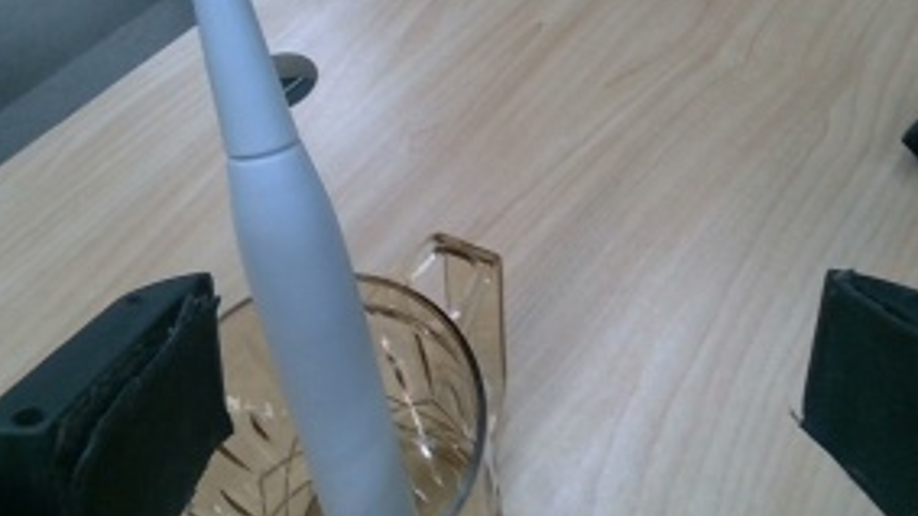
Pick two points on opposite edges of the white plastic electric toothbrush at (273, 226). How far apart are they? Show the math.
Real size ~ 2.0 cm
Endpoints: (238, 237), (331, 209)
Size in the image = sqrt((331 - 238)**2 + (237 - 209)**2) = 97 px
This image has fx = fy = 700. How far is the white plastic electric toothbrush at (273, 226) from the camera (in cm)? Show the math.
Depth = focal length * real size / size in the image = 700 * 2.0 / 97 = 14.4 cm
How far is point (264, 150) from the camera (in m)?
0.14
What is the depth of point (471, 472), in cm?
14.3
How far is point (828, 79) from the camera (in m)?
0.33
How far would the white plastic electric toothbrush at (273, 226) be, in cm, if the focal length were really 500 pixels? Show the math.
Depth = focal length * real size / size in the image = 500 * 2.0 / 97 = 10.3 cm
